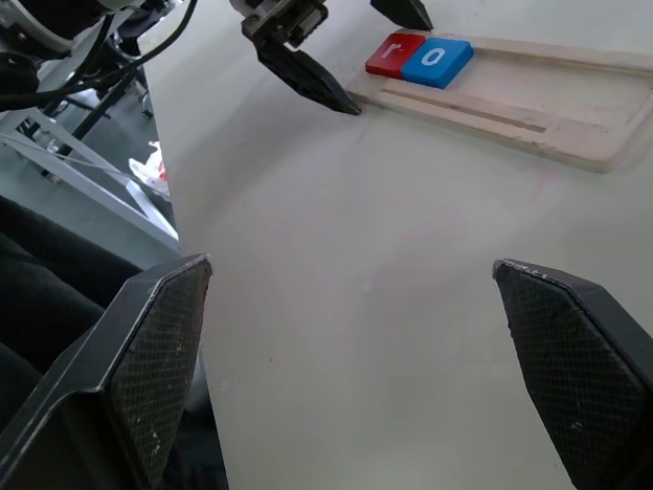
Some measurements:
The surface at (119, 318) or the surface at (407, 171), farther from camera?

The surface at (407, 171).

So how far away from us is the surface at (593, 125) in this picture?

176 mm.

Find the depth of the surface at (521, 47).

216 mm.

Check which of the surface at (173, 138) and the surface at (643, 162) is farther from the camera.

The surface at (173, 138).

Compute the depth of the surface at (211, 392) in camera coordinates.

212 mm.

